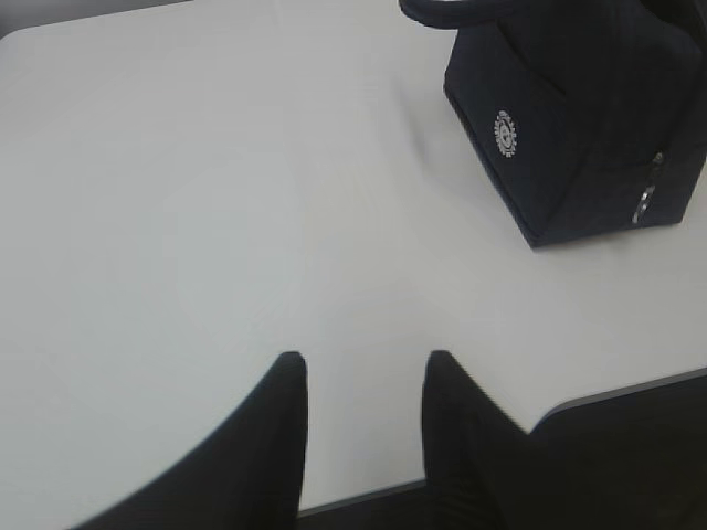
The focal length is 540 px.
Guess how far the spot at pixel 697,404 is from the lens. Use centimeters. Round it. About 34 cm
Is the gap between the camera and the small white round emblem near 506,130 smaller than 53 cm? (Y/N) Y
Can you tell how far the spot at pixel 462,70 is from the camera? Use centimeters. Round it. About 48 cm
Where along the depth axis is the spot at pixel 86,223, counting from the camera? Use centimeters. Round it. About 45 cm
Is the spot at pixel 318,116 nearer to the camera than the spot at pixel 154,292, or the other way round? The spot at pixel 154,292
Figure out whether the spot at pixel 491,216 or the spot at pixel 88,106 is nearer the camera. The spot at pixel 491,216
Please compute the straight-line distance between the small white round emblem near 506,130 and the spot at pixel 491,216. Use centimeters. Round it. About 7 cm
